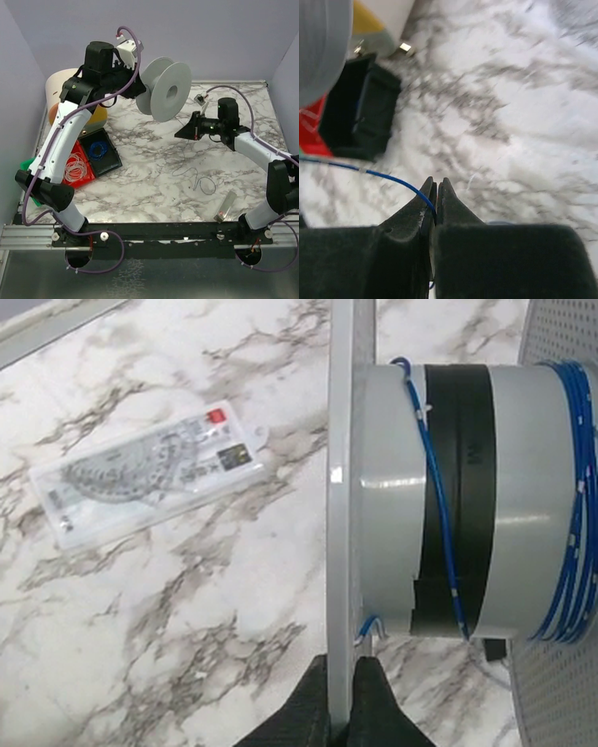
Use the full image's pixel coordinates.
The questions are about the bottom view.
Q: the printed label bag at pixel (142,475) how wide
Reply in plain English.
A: Just about 8 cm.
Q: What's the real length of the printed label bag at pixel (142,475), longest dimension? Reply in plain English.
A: Best guess, 19 cm.
